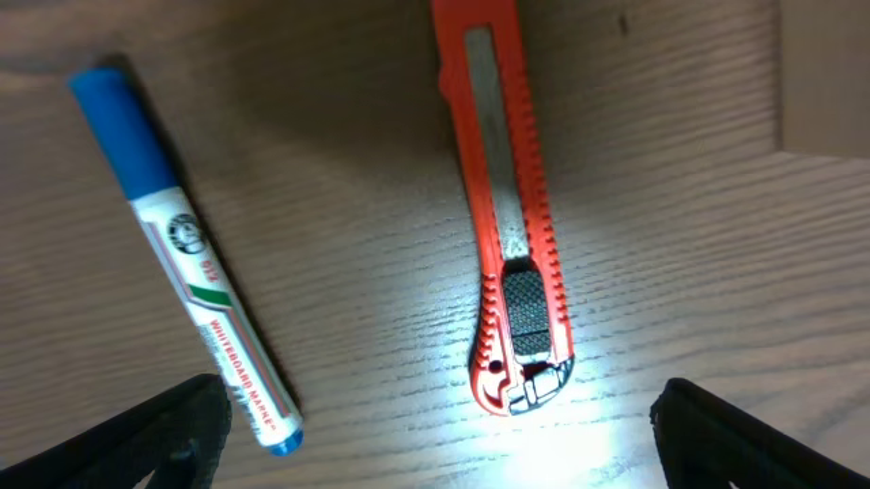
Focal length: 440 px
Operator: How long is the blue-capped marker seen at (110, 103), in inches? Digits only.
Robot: 5.4
